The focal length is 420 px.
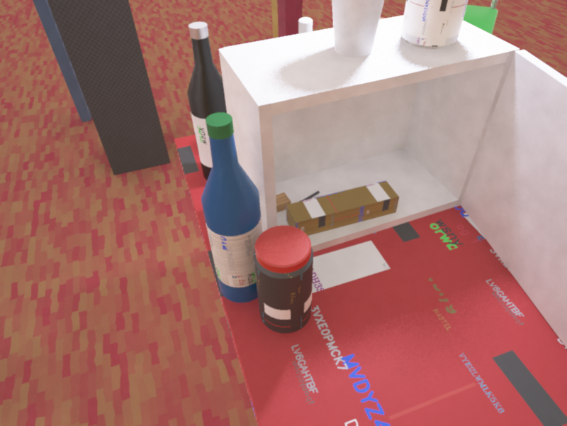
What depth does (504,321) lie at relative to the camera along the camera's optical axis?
620mm

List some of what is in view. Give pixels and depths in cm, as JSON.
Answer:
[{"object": "jar", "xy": [284, 277], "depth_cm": 52.1}, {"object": "bottle", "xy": [231, 214], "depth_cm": 52.6}, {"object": "box", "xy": [342, 208], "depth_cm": 72.3}]

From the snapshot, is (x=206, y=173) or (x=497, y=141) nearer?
(x=497, y=141)

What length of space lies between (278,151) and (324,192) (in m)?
0.120

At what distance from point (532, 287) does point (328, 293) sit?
0.305 metres

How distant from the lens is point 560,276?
57.6 cm

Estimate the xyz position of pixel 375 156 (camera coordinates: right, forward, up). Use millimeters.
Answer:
(195, 894, 119)

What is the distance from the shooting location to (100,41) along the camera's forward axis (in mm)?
1644

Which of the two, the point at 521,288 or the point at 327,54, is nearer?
the point at 327,54

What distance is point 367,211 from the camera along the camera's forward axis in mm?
741

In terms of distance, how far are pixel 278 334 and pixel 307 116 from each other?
1.258 feet

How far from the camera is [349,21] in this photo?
557 millimetres

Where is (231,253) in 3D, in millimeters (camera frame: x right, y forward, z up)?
(-71, 576, -55)

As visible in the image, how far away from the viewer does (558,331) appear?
597 mm

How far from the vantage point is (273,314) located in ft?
1.903

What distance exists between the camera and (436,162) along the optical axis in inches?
32.33

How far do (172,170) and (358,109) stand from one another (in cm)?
144.5

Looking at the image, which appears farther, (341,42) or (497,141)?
(497,141)
